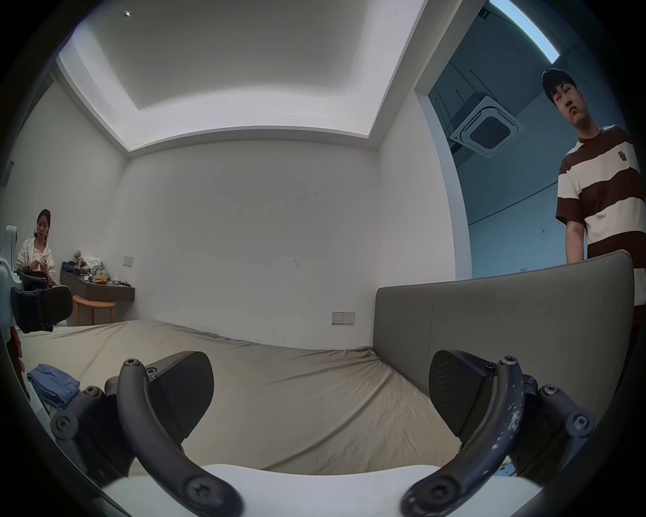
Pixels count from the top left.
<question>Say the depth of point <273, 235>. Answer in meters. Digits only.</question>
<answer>1.48</answer>
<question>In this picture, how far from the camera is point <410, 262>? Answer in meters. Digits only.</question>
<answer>1.07</answer>
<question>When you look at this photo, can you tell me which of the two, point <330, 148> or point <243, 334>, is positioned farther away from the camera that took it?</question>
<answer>point <330, 148></answer>
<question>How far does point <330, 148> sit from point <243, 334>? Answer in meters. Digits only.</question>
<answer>1.83</answer>
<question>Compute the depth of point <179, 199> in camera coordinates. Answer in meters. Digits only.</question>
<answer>1.44</answer>
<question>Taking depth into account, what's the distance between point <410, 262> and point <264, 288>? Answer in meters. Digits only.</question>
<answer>1.04</answer>
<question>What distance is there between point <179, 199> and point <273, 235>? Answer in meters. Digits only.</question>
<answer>1.07</answer>
